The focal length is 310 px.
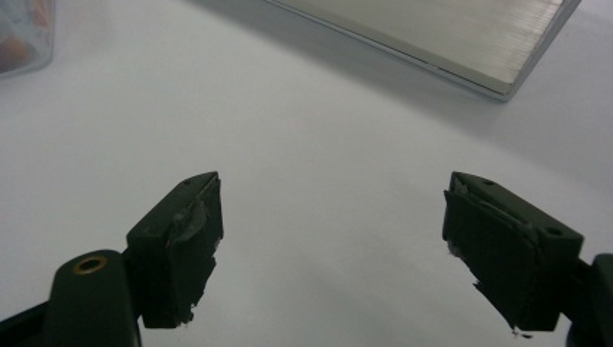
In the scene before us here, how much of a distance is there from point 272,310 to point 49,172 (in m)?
0.173

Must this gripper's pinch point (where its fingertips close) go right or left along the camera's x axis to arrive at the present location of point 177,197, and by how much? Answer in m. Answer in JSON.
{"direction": "left", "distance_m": 0.042}

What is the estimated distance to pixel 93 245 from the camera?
176mm

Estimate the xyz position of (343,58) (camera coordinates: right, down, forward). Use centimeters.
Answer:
(3.1, -9.4, 25.5)

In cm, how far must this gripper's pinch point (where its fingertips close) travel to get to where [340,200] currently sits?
7.4

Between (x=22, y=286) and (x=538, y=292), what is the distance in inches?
8.87

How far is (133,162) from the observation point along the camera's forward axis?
0.206 meters

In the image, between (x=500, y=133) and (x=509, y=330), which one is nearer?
(x=509, y=330)

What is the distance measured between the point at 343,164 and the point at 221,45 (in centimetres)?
16.1

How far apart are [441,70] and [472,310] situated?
0.555ft

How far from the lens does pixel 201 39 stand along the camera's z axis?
0.913 feet

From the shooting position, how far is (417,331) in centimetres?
14.6

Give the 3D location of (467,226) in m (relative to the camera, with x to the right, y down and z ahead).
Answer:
(0.046, 0.015, 0.088)

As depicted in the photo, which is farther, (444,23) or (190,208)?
(444,23)

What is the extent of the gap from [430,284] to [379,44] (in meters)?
0.189

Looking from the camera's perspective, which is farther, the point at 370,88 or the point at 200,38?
the point at 200,38

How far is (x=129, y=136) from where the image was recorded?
8.62 inches

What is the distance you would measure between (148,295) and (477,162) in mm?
194

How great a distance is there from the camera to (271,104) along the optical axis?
0.230m

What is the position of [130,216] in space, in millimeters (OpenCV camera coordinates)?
(-103, 25, 185)

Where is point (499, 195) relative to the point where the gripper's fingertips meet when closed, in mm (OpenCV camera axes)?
(42, -3, -31)

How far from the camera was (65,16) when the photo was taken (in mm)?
302

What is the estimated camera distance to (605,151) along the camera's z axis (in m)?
0.198

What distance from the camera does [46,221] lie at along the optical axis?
185 mm

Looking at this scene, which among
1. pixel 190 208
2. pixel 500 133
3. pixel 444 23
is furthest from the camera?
pixel 444 23

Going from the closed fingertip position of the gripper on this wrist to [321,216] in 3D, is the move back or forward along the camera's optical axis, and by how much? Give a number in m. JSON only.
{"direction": "forward", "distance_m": 0.068}

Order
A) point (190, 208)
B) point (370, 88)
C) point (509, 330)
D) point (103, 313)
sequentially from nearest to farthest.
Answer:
1. point (103, 313)
2. point (190, 208)
3. point (509, 330)
4. point (370, 88)
